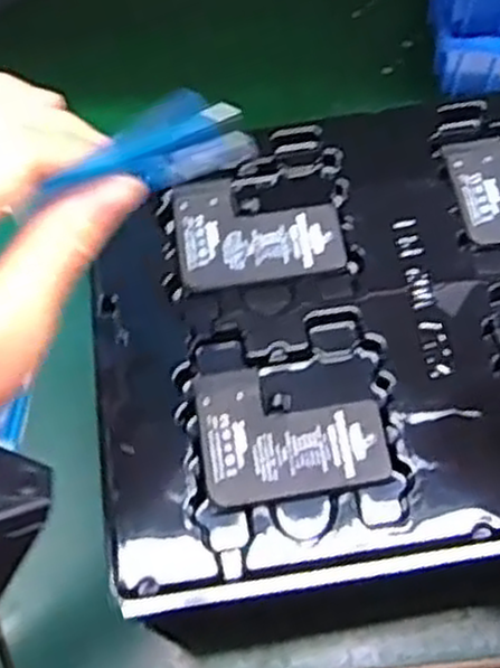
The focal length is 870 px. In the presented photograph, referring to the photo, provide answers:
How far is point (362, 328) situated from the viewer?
38.3 centimetres

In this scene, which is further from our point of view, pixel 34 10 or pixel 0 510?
pixel 34 10

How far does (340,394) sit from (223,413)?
2.01 inches

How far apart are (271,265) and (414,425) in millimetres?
98

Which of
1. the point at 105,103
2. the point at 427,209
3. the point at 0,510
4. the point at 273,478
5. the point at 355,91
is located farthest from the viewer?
the point at 105,103

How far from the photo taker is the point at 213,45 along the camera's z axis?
65.3 centimetres

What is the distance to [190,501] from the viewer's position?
1.174 feet

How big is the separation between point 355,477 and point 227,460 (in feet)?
0.17

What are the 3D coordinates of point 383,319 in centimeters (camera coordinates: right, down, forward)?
(5.9, -0.7, 38.1)

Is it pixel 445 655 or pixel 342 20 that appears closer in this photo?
pixel 445 655

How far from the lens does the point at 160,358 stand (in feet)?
1.26

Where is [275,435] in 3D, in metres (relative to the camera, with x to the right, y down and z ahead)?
(0.011, 0.042, 0.371)

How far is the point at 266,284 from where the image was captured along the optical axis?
15.69 inches

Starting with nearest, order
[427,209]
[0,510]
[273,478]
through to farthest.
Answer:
[0,510]
[273,478]
[427,209]

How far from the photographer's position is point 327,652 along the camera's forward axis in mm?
463

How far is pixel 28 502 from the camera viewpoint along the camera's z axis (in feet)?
1.03

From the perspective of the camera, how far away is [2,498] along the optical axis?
31.0 centimetres

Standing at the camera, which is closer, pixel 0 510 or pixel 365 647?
pixel 0 510

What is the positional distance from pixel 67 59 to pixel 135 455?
1.314ft

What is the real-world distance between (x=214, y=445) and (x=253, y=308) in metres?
0.07

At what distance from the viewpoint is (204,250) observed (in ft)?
1.33

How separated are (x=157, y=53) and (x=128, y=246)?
12.18 inches

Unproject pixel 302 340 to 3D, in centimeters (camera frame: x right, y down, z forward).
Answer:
(2.3, 0.2, 38.2)
